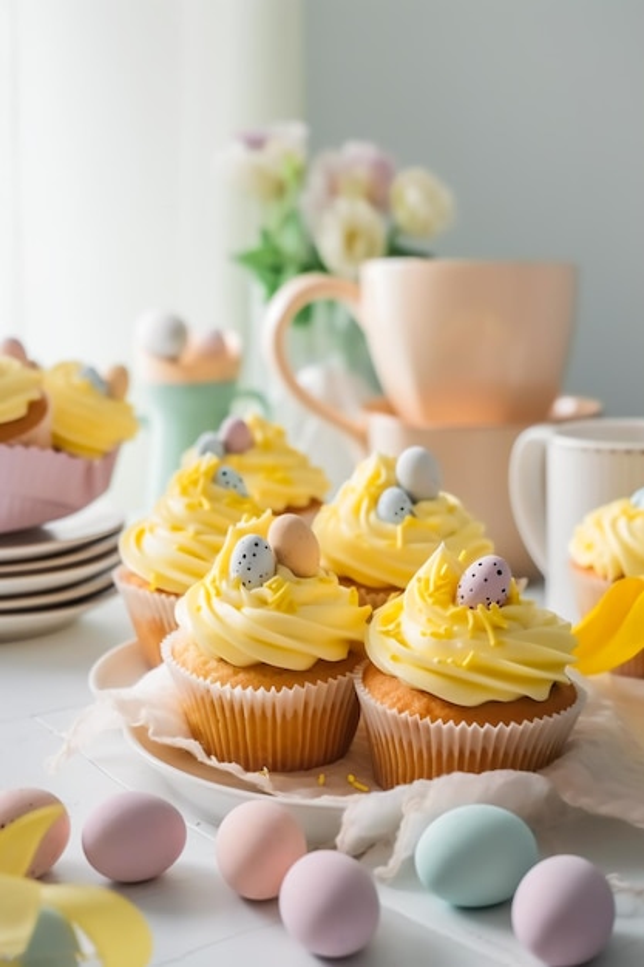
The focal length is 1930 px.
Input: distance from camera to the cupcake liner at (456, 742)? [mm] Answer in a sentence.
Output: From where the picture was taken, the cupcake liner at (456, 742) is about 583 mm away.
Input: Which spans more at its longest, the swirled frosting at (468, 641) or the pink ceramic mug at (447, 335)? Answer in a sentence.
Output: Between the swirled frosting at (468, 641) and the pink ceramic mug at (447, 335), the one that would be longer end to end is the pink ceramic mug.
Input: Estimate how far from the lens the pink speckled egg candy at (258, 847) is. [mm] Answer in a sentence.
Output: The camera sees the pink speckled egg candy at (258, 847) at a depth of 534 mm.
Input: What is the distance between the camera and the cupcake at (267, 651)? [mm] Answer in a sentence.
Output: The z-distance from the camera to the cupcake at (267, 651) is 608 mm.
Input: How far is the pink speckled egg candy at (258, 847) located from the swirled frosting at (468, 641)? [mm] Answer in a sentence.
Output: The straight-line distance between the pink speckled egg candy at (258, 847) and the swirled frosting at (468, 641) is 95 mm.
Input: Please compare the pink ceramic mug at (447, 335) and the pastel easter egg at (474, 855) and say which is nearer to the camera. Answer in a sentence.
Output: The nearer to the camera, of the pink ceramic mug at (447, 335) and the pastel easter egg at (474, 855), is the pastel easter egg.
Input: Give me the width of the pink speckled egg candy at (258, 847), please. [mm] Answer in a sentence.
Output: Measured across, the pink speckled egg candy at (258, 847) comes to 28 mm.
